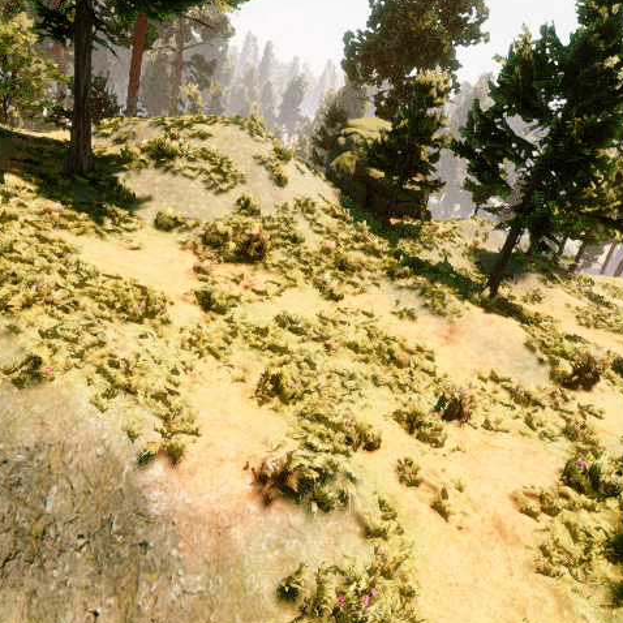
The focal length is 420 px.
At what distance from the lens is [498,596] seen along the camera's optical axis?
4319 mm

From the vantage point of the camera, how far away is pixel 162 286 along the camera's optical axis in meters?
8.65

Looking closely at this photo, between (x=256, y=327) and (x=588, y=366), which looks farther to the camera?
(x=588, y=366)

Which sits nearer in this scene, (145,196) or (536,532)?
(536,532)

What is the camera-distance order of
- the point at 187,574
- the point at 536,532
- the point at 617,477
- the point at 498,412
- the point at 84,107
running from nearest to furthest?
the point at 187,574 → the point at 536,532 → the point at 617,477 → the point at 498,412 → the point at 84,107

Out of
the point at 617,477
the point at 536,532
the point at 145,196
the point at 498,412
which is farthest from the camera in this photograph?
the point at 145,196

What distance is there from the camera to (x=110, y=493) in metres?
4.26

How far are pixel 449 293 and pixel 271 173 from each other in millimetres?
6605

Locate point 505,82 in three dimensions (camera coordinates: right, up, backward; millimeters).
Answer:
(5322, 6291, -10645)

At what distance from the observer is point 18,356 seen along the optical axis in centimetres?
506

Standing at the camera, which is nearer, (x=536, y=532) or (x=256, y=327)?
(x=536, y=532)

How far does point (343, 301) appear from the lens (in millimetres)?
10130

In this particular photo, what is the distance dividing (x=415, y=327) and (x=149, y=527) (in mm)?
7143

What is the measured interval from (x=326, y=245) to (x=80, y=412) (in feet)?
26.2

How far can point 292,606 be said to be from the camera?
4.18m

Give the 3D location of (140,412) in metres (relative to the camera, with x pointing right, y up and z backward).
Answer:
(-1.81, -1.06, -4.73)

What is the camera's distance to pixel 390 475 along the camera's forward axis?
17.4ft

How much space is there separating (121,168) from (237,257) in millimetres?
4415

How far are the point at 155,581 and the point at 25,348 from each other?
2.95 meters

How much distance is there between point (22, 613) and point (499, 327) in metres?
9.08

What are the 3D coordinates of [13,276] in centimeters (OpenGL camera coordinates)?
(-419, 52, -626)

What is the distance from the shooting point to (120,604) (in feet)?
13.3

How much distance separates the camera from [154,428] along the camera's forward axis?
15.0 ft
